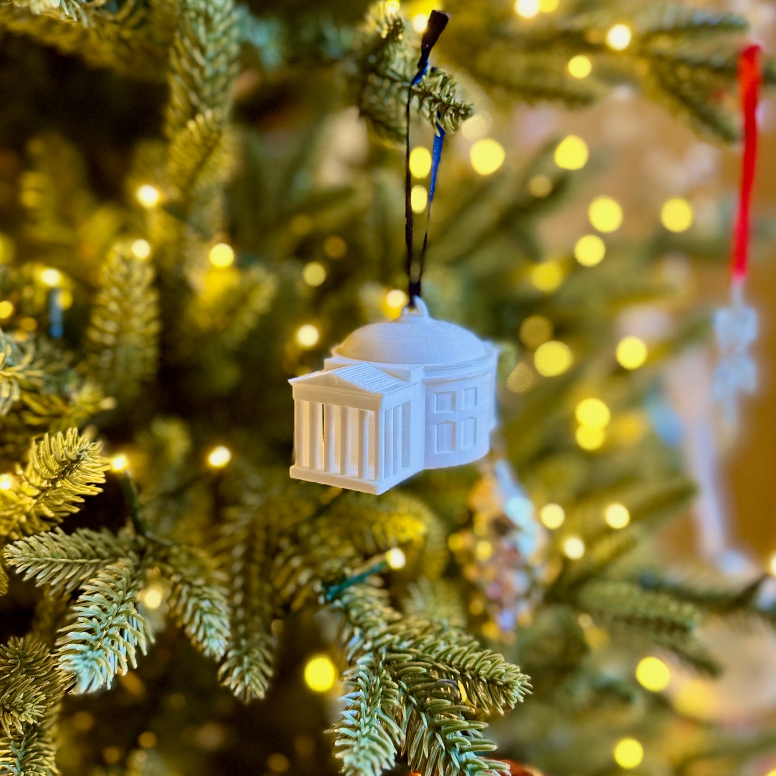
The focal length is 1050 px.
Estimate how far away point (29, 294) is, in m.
0.367
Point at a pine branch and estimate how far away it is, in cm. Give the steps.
Position in the image: (247, 601)
Edges: (246, 489), (249, 700)
Size in the image = √((249 - 246)² + (700 - 489)²) = 211 px
Real size ≈ 7.1 cm
Distance from the camera = focal length · real size / size in the image = 1050 · 7.1 / 211 = 35.3 cm
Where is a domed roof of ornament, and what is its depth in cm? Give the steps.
Position in the image: (413, 341)
Edges: (336, 348), (483, 343)
Size in the image = √((483 - 336)² + (348 - 343)²) = 147 px
Real size ≈ 4.5 cm
Distance from the camera = focal length · real size / size in the image = 1050 · 4.5 / 147 = 32.1 cm
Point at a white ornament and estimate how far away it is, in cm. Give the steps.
Position in the image: (396, 404)
Edges: (295, 454), (497, 353)
Size in the image = √((497 - 295)² + (454 - 353)²) = 226 px
Real size ≈ 6.8 cm
Distance from the camera = focal length · real size / size in the image = 1050 · 6.8 / 226 = 31.6 cm
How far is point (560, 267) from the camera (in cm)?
53.6
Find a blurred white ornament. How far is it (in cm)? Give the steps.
Position in the image: (735, 353)
Edges: (730, 423), (739, 283)
Size in the image = √((739 - 730)² + (423 - 283)²) = 140 px
Real size ≈ 6.3 cm
Distance from the camera = focal length · real size / size in the image = 1050 · 6.3 / 140 = 47.2 cm
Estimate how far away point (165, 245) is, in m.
0.407
